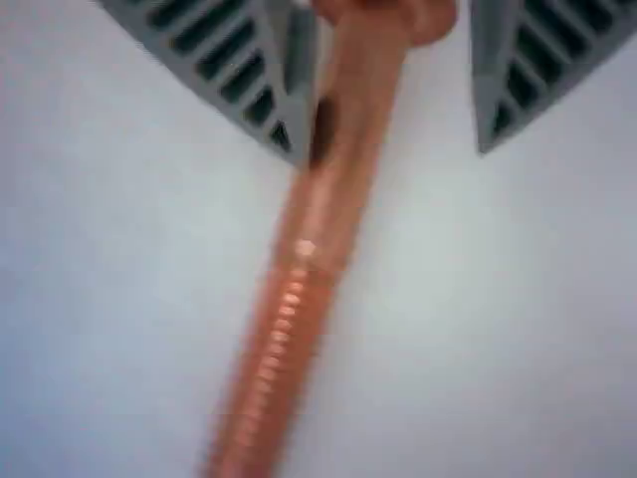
Query: How far away from the viewer does the spot at pixel (x=545, y=265) sit (cm)?
Result: 15.4
Query: Judge whether the spot at pixel (x=340, y=460) lies more than 36 cm away from the camera.
Result: Nope.
Query: how far past the spot at pixel (x=528, y=190) is the spot at pixel (x=489, y=430), depth-wise
Use cm.
Result: 2.3
Query: For the log: distance between the spot at pixel (x=528, y=190) and the spot at pixel (x=340, y=460) (cm)?
Result: 14.2
Query: I want to know how far the spot at pixel (x=553, y=455) is from the camera. Use cm.
Result: 16.6
Query: Is distance camera to the spot at pixel (x=419, y=141) smaller than 20 cm?
Result: Yep.
